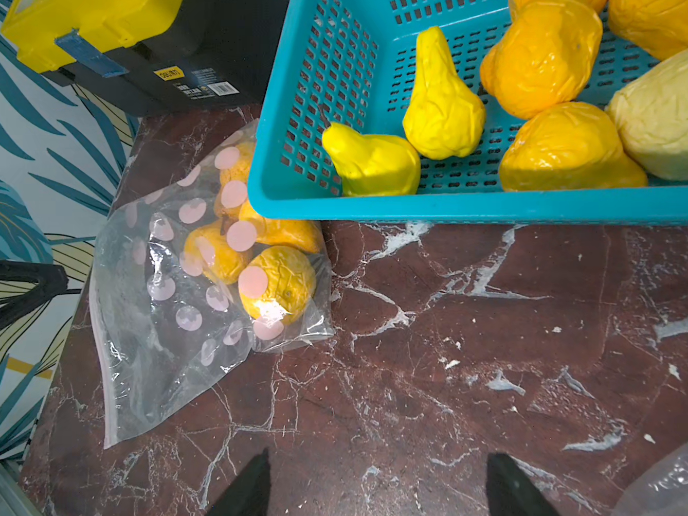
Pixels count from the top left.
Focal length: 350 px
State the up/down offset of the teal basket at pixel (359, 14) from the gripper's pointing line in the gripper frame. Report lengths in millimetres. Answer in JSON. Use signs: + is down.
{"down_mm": -149}
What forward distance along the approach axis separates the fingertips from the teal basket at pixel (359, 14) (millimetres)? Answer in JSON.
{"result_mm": 348}
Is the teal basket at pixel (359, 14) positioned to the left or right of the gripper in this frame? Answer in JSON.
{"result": "left"}
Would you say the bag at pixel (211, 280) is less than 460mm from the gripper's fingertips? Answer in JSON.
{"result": true}
